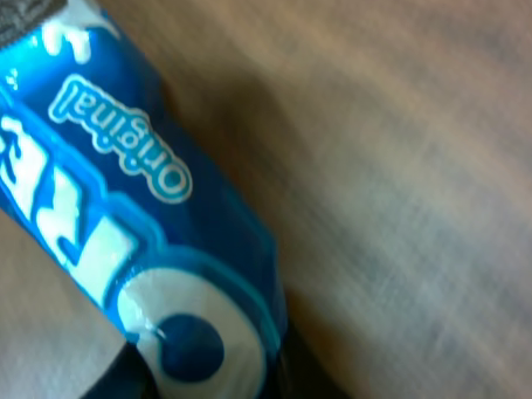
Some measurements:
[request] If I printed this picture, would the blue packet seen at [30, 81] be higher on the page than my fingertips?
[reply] yes
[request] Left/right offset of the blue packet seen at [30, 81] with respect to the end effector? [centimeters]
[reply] 3 cm left
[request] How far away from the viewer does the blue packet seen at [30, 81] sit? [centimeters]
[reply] 7 cm
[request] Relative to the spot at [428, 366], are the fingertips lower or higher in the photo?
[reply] higher
